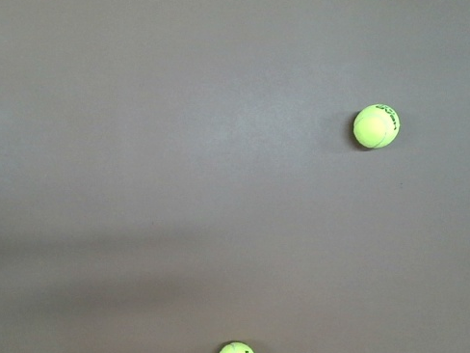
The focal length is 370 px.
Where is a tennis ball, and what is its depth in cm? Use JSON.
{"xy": [376, 123], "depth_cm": 56.2}
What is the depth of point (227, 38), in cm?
59.8
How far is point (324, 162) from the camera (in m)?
0.628
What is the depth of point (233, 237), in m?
0.648
